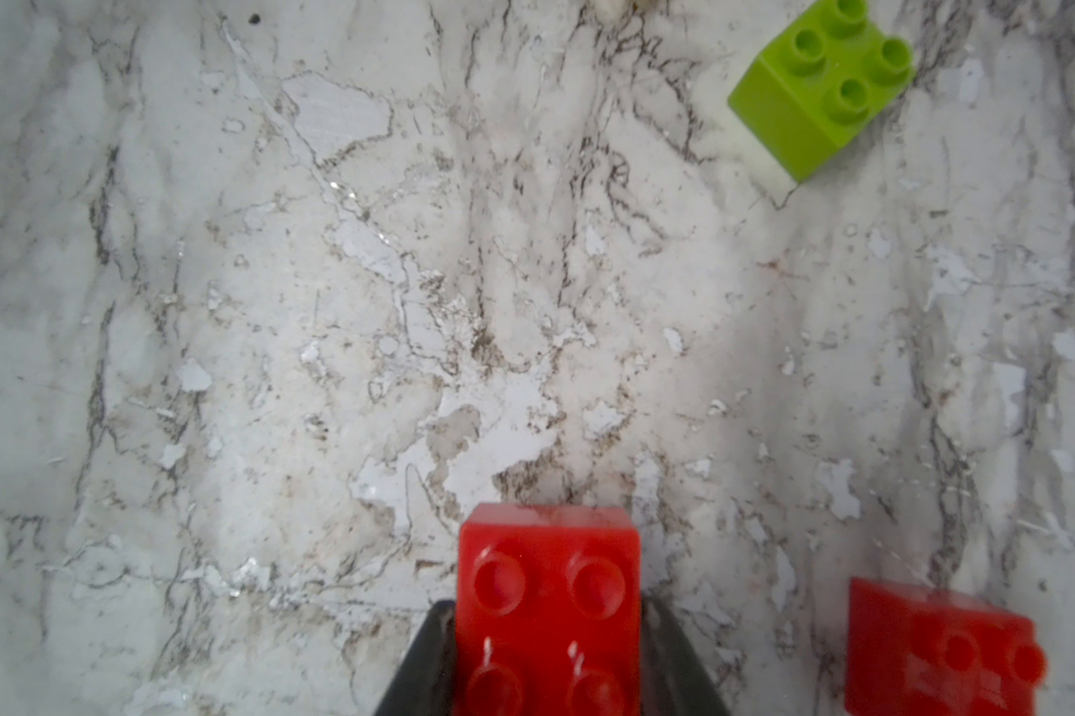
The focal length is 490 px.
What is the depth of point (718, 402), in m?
0.133
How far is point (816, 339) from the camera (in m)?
0.137
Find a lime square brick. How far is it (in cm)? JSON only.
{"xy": [828, 74], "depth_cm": 12.6}
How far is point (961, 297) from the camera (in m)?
0.142
